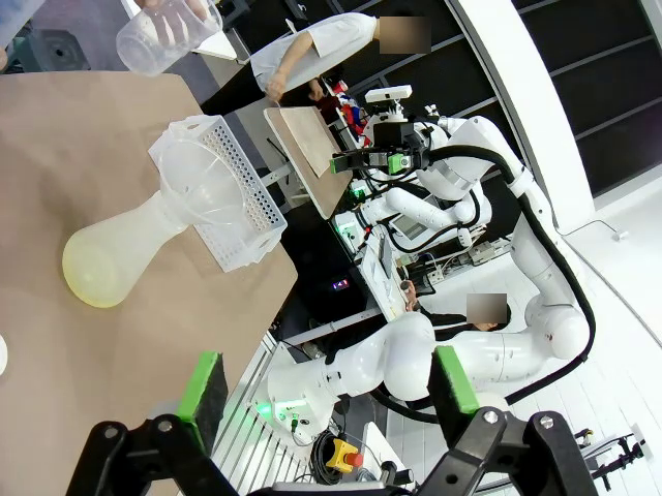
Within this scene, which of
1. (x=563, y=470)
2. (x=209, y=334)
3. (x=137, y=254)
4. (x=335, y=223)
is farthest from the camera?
(x=335, y=223)

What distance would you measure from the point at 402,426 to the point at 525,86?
377.8 centimetres

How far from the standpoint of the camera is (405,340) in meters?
0.728

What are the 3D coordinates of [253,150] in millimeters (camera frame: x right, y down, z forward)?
(-690, -939, 3253)

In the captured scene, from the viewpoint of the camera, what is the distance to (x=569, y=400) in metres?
2.155

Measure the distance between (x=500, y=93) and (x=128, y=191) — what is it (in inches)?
165.12

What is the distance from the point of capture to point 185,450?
84 mm

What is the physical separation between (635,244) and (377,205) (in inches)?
125.11

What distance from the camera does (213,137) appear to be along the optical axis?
76.1cm

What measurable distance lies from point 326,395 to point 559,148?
167.17 inches

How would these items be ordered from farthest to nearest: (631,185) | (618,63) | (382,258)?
(631,185), (618,63), (382,258)

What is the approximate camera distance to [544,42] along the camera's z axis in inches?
132.47

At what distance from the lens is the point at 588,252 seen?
3387 mm

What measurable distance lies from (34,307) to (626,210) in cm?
505.4

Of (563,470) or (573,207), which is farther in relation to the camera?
(573,207)

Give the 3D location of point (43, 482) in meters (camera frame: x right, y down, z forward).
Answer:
(-0.271, 0.216, 0.228)

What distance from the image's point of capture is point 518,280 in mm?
3758

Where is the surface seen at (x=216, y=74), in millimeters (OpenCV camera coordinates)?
(-1087, -1717, 3195)

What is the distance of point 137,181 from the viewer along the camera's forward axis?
541 millimetres

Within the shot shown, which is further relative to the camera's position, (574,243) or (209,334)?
(574,243)

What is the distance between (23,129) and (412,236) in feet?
8.897

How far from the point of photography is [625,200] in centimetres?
355.9

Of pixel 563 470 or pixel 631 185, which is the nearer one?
pixel 563 470
